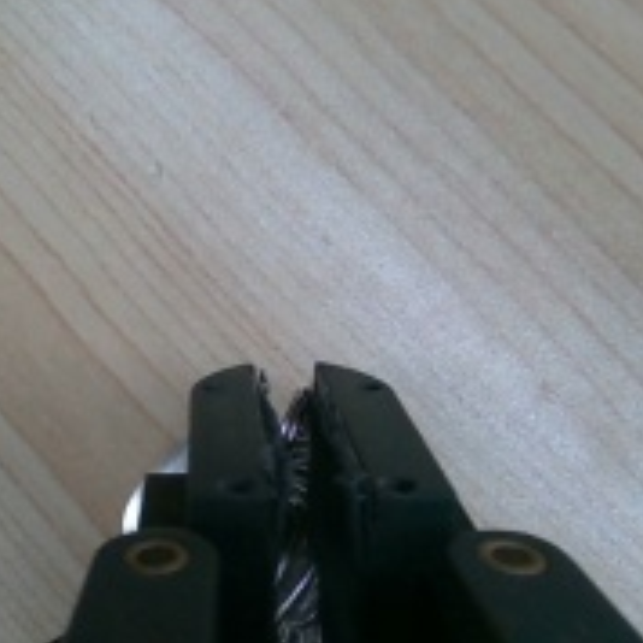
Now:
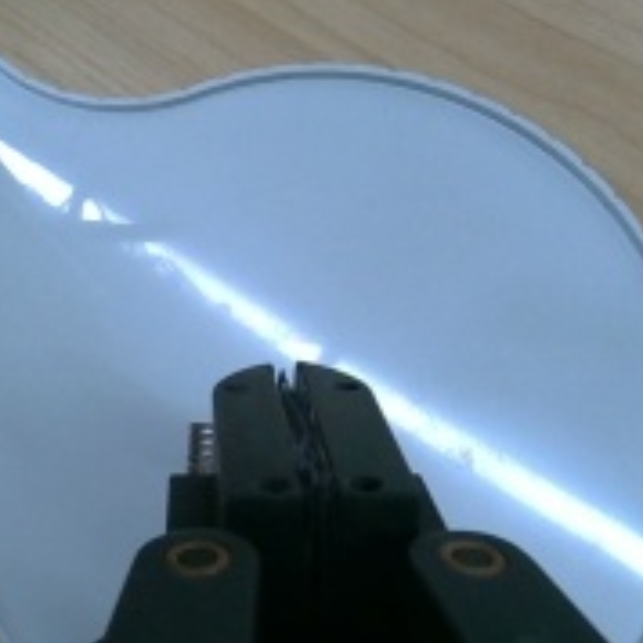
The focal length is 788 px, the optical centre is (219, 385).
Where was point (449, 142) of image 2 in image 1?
out of view
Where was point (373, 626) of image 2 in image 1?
on the gripper
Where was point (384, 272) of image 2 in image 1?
out of view
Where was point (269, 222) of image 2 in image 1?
out of view
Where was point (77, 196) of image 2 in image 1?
out of view
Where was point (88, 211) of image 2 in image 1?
out of view
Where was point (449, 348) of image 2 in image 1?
out of view
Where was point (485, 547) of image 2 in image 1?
on the gripper
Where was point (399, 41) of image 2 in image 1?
out of view
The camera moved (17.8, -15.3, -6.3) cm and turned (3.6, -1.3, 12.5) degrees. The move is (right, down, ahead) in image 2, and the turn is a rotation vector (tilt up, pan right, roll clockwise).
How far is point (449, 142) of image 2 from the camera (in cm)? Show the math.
In image 1: out of view, so can't triangulate
Depth by eye ≈ 18.2 cm
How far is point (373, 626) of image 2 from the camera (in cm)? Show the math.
In image 1: it moves with the camera, so can't triangulate
Depth by eye ≈ 8.1 cm
